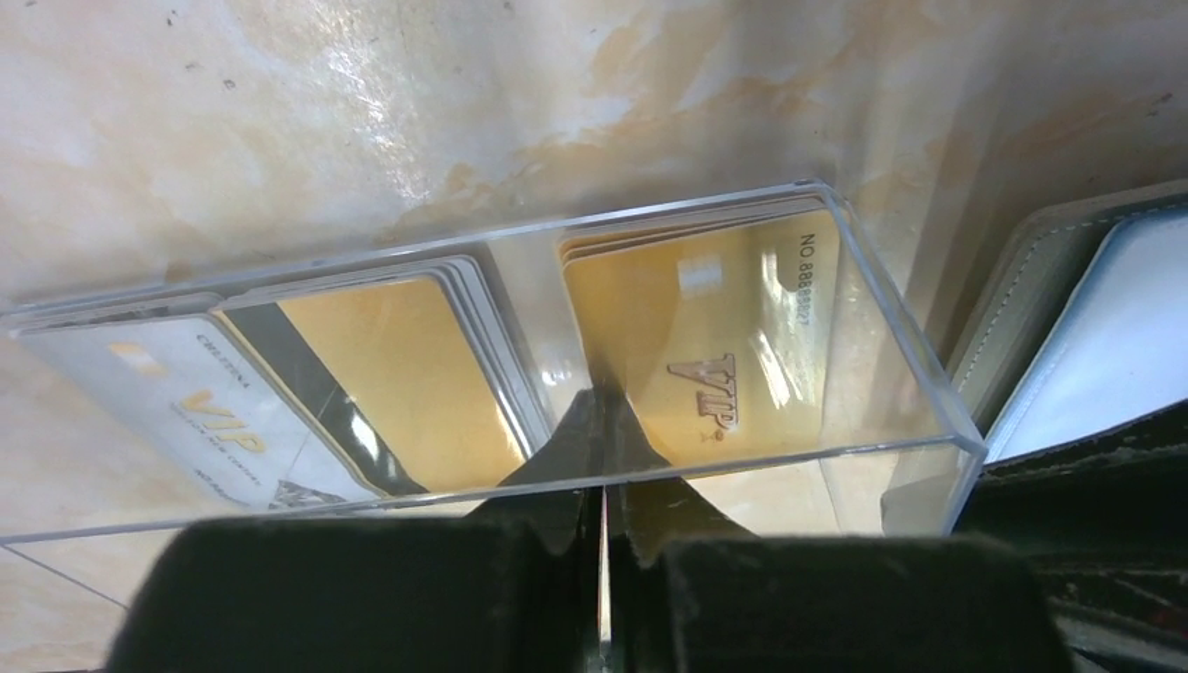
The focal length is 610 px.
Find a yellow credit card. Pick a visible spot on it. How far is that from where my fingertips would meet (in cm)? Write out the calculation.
Where the fingertips would meet: at (603, 415), depth ≈ 14.9 cm
Yellow credit card: at (703, 307), depth ≈ 13.2 cm
Forward = object depth - fingertip depth = 13.2 - 14.9 = -1.7 cm
Right of the fingertips ≈ 2.2 cm
Down from the fingertips ≈ -2.6 cm
Distance = √(forward² + right² + down²) = √((-1.7)² + 2.2² + (-2.6)²) = 3.8 cm
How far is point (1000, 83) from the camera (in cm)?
10.5
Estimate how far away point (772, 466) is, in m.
0.17
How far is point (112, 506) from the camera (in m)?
0.21
